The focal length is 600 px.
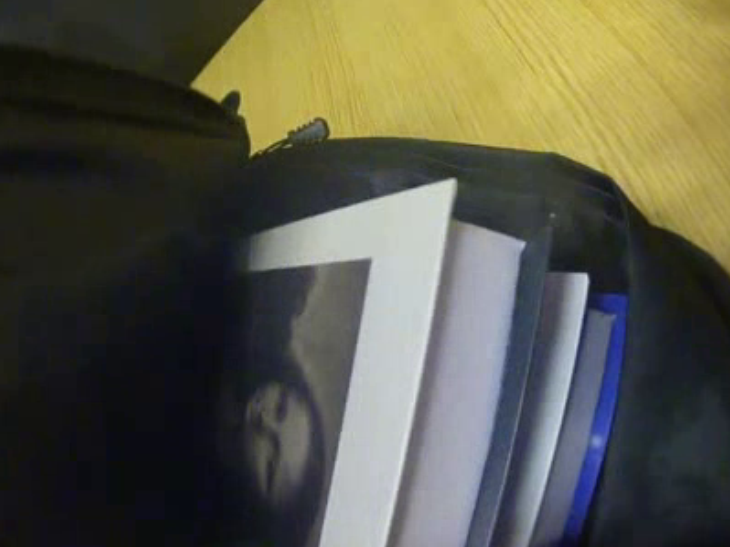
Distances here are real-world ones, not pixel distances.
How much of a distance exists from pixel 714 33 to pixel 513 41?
0.111 m

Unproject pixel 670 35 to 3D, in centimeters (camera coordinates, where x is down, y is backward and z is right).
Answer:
(-12.1, -21.2, 13.1)

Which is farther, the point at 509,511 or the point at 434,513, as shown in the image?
the point at 509,511

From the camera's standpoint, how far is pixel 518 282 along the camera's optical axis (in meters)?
0.108

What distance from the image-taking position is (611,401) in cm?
13.8

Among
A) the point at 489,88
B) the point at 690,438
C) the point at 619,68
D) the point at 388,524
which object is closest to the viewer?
the point at 388,524

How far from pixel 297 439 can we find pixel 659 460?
0.098 meters

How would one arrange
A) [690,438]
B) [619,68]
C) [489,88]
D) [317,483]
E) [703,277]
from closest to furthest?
[317,483]
[690,438]
[703,277]
[619,68]
[489,88]

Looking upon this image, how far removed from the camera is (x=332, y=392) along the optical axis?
0.399 feet

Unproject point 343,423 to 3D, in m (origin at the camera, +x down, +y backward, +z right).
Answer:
(0.034, -0.116, -0.004)

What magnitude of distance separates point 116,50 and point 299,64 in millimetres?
245

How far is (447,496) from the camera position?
102 millimetres

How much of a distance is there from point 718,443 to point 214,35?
619 millimetres

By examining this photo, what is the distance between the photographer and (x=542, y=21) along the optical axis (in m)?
0.270

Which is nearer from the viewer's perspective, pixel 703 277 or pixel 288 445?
pixel 288 445

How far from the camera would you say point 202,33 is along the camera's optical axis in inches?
22.57

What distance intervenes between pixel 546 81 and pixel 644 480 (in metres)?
0.206

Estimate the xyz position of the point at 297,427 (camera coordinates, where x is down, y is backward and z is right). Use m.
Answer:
(0.040, -0.131, -0.016)

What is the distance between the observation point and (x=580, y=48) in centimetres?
24.8

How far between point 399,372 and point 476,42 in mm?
265

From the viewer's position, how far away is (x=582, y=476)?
13.8 cm

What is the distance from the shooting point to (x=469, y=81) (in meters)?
0.300

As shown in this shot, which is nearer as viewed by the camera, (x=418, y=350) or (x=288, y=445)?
(x=418, y=350)
